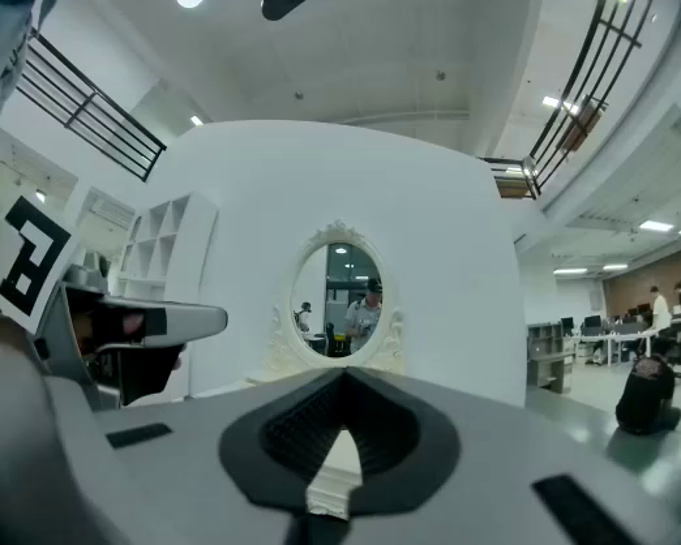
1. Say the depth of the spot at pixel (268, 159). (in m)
The camera is 1.325 metres from the spot at pixel (268, 159).
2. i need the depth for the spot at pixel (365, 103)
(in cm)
Roughly 350.8 centimetres.
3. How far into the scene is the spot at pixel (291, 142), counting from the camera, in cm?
It's 131.3 centimetres away.
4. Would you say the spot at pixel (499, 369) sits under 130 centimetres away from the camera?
Yes
